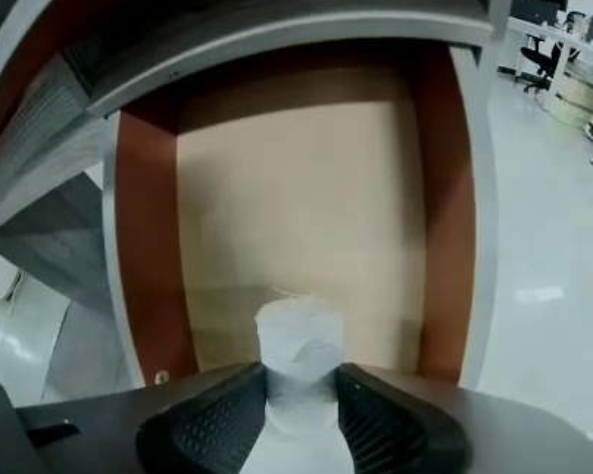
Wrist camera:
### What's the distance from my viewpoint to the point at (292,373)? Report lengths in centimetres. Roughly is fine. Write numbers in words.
nine centimetres

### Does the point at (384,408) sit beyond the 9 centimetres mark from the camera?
nope

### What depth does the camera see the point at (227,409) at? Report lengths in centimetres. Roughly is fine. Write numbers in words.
seven centimetres

